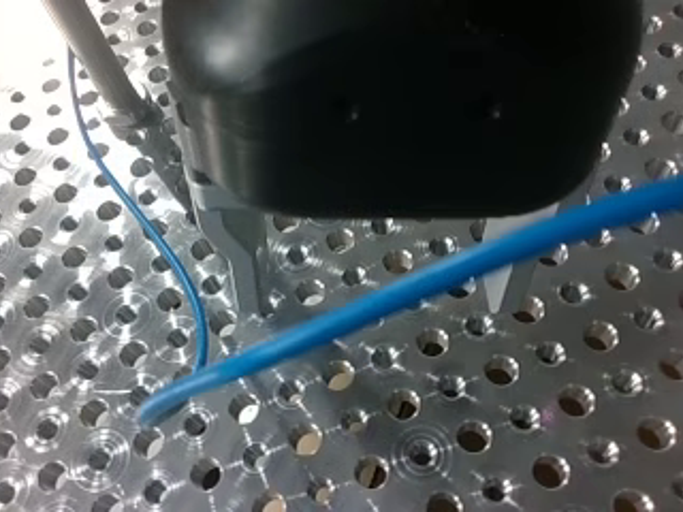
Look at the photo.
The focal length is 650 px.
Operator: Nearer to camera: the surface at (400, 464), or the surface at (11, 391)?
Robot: the surface at (400, 464)
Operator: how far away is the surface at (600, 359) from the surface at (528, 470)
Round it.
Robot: approx. 0.04 m
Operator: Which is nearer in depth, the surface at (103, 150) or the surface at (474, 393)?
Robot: the surface at (474, 393)
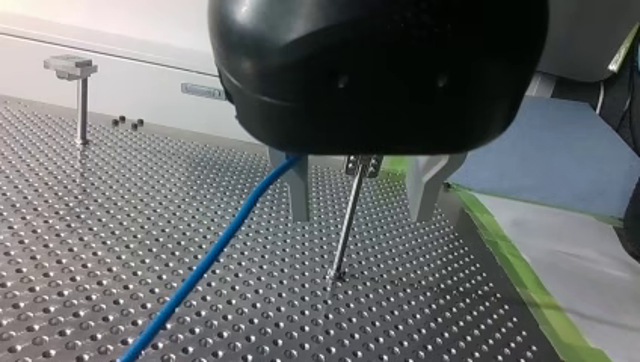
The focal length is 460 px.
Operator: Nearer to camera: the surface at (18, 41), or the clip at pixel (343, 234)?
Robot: the clip at pixel (343, 234)
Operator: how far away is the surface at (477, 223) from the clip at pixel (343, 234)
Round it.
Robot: approx. 0.31 m
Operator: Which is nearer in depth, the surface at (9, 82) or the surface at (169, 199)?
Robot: the surface at (169, 199)
